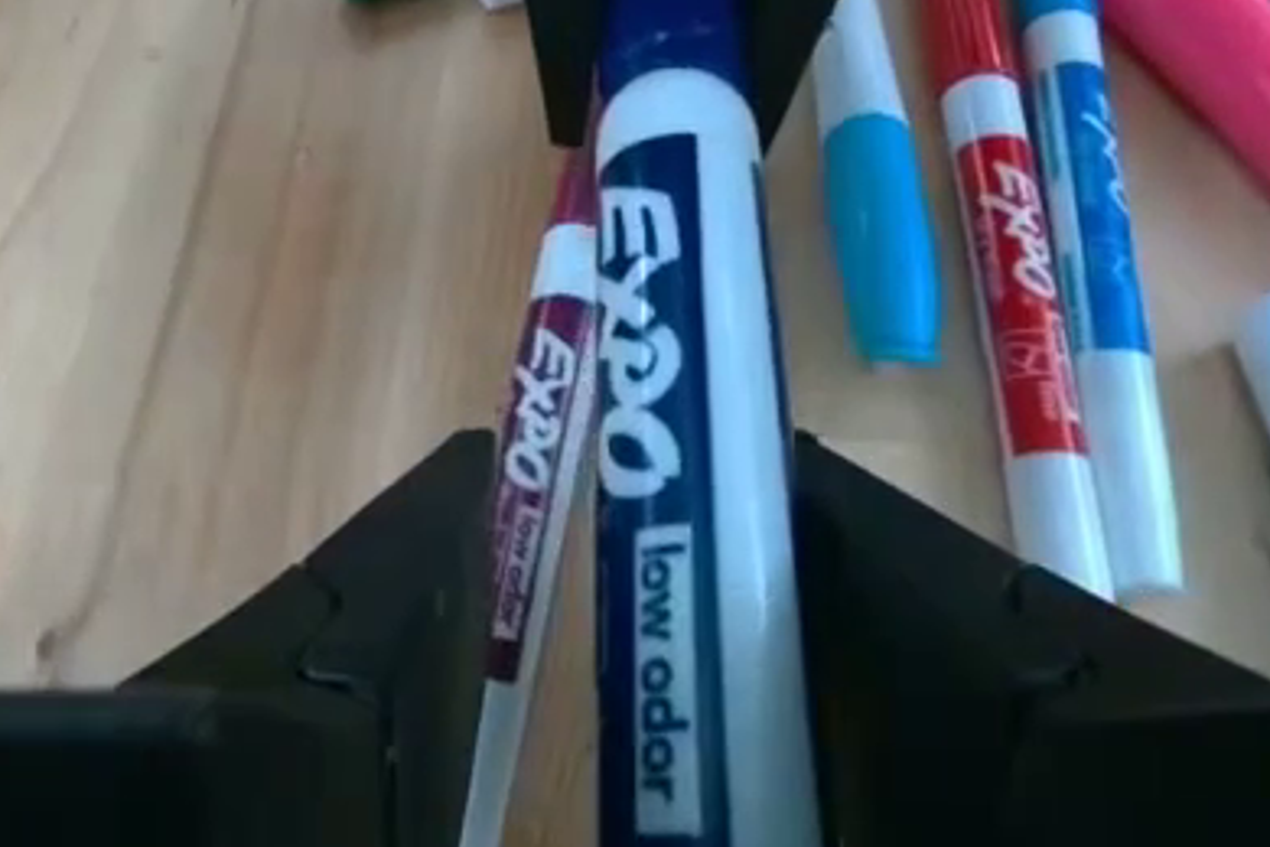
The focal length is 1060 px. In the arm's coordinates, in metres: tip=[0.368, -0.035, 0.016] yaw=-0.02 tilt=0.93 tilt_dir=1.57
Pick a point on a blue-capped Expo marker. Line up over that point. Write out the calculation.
Blue-capped Expo marker: pixel (669, 392)
Going straight down, the gripper lands at: (635, 483)
Error right in the image ≈ 0.001 m
Error up in the image ≈ -0.003 m
Image right, in the arm's axes = (cos(yaw), sin(yaw)) = (cos(-0.02), sin(-0.02)) = (1.000, -0.020)
Image up, in the arm's axes = (-sin(yaw), cos(yaw)) = (0.020, 1.000)
Move = error right × image right + error up × image up = 0.001 × (1.000, -0.020) + (-0.003) × (0.020, 1.000) = (0.001, -0.003) m
New position = tip + move = (0.368, -0.035) + (0.001, -0.003) = (0.369, -0.038) m
Length of the move = √(0.001² + (-0.003)²) = 0.003 m
Lined up before the move (within 0.02 m)? 0.003 < 0.02, so yes
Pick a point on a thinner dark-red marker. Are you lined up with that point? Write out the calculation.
Thinner dark-red marker: pixel (538, 402)
Going straight down, the gripper lands at: (635, 483)
Error right in the image ≈ -0.010 m
Error up in the image ≈ 0.017 m
Image right, in the arm's axes = (cos(yaw), sin(yaw)) = (cos(-0.02), sin(-0.02)) = (1.000, -0.020)
Image up, in the arm's axes = (-sin(yaw), cos(yaw)) = (0.020, 1.000)
Move = error right × image right + error up × image up = -0.010 × (1.000, -0.020) + 0.017 × (0.020, 1.000) = (-0.010, 0.017) m
New position = tip + move = (0.368, -0.035) + (-0.010, 0.017) = (0.358, -0.018) m
Length of the move = √((-0.010)² + 0.017²) = 0.01972 m
Lined up (within 0.02 m)? 0.01972 < 0.02, so yes
